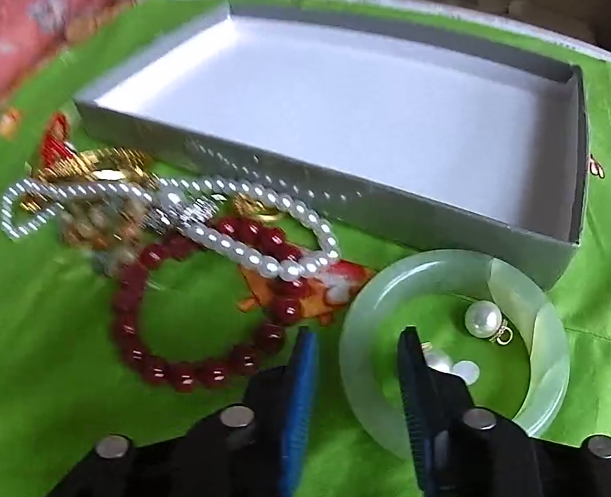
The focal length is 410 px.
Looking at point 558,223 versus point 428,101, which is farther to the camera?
point 428,101

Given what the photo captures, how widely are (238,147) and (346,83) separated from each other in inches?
4.42

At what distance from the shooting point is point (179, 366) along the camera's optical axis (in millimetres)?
141

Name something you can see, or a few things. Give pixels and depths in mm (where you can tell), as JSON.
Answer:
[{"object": "pale green jade bangle", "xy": [547, 347]}, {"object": "grey box", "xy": [325, 194], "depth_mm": 171}]

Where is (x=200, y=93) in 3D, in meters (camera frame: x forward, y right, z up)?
(0.263, -0.075, 0.106)

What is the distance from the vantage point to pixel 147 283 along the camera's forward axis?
0.554 ft

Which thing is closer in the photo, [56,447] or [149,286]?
[56,447]

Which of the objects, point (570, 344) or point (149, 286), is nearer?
point (570, 344)

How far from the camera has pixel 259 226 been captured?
0.564 ft

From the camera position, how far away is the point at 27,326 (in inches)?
6.36

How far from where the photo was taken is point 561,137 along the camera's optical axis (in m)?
0.20

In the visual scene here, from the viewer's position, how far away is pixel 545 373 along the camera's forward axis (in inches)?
4.34

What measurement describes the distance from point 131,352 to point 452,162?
17.2 centimetres

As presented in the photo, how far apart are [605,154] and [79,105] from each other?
1.100ft

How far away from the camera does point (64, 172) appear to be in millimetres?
192

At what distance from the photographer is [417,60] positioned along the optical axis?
265mm

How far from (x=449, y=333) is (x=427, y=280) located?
0.072 feet

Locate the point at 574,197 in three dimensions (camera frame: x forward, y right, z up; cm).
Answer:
(14.5, 11.2, 2.1)
